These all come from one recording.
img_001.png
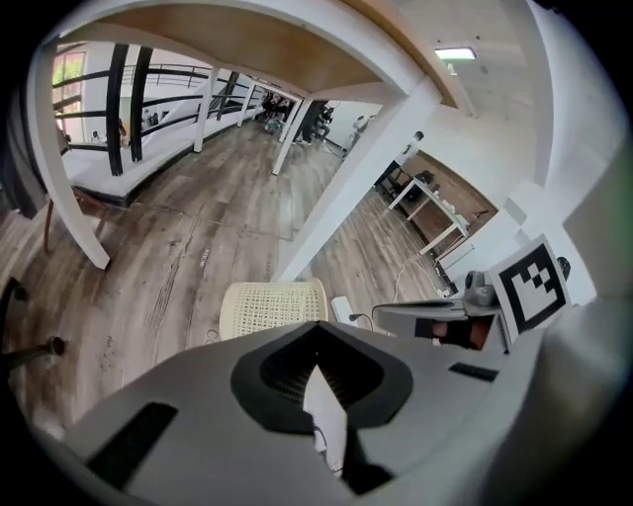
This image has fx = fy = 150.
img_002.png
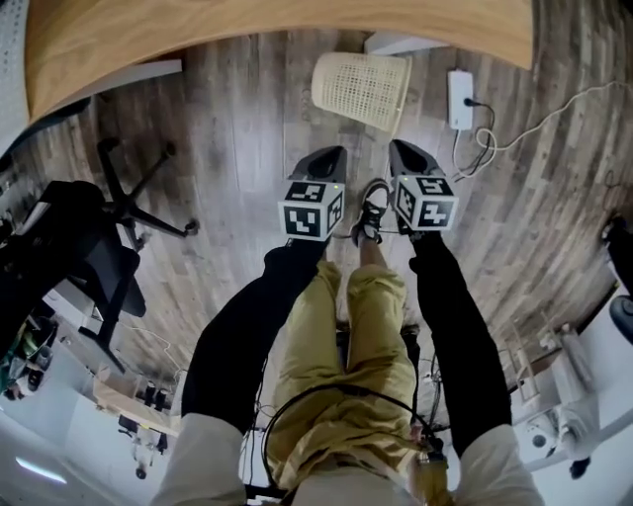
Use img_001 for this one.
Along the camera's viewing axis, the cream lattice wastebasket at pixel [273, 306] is 34.8 cm out.
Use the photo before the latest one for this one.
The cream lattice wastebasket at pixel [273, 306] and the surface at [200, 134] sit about 136.7 cm from each other.
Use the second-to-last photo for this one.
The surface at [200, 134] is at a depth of 80.6 cm.
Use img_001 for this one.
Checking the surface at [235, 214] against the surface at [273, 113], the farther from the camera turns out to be the surface at [273, 113].
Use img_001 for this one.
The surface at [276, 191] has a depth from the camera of 108.1 cm.
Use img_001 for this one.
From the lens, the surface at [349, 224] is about 134.7 cm away.
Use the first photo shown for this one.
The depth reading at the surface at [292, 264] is 40.1 cm.
